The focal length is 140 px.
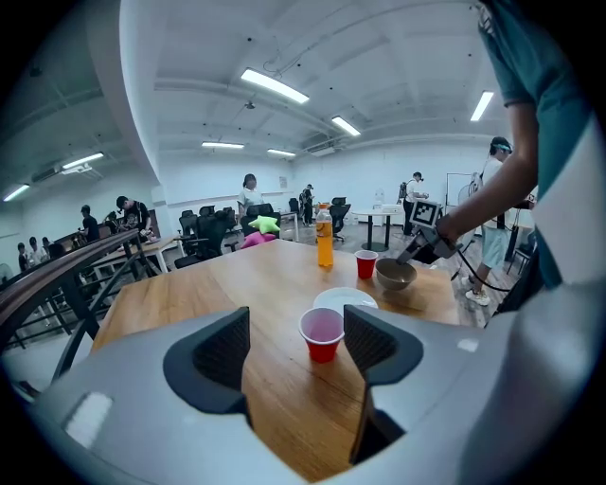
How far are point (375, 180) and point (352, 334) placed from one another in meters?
5.56

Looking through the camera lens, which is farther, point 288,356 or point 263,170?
point 263,170

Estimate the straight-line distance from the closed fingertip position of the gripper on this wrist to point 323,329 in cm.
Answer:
17.0

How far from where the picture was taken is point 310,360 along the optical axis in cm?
21.5

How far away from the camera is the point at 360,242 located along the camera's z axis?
3.17 meters

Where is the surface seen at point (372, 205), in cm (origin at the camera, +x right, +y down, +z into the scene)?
(261.7, -125.2, 471.5)

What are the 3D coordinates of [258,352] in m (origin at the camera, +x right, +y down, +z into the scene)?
(-0.083, 0.225, 0.234)

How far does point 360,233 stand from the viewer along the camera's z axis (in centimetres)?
395.8

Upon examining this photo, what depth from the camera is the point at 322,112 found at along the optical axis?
3375 mm

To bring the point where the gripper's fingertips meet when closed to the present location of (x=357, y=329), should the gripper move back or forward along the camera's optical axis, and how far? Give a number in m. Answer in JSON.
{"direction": "back", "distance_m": 0.036}

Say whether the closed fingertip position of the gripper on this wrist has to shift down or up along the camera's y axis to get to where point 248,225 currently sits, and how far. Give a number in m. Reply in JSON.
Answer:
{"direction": "up", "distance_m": 0.229}

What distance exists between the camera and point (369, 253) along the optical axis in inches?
18.34

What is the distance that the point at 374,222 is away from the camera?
4.59 metres

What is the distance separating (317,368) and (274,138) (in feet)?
19.86

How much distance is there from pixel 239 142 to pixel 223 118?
1.38 meters

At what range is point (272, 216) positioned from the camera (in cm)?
186.0

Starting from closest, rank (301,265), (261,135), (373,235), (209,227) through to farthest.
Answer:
(301,265) < (209,227) < (373,235) < (261,135)

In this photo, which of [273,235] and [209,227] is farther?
[209,227]

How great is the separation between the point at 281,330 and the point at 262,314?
79 mm

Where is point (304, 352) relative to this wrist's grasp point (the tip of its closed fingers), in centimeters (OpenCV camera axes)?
(0.1, 16.4, 12.2)

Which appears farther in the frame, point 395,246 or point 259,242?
point 395,246

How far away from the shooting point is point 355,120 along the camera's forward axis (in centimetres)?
379.3

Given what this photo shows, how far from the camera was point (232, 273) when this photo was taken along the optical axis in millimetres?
587

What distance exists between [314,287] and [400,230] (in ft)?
14.90

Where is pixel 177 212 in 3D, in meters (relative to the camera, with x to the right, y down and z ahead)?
(-4.225, -0.944, 4.009)

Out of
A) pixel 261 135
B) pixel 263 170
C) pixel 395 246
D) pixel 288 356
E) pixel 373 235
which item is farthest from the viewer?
pixel 263 170

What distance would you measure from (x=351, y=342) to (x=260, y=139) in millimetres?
5742
